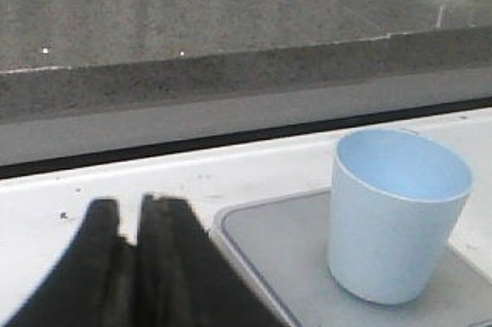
Query: Would tapping the cup at (379, 270) from the left move it closer to the middle of the image?
Result: No.
Query: If this photo were cut into a left photo and a right photo, which one, right or left, would the cup at (379, 270) mostly be missing from?
Result: Left.
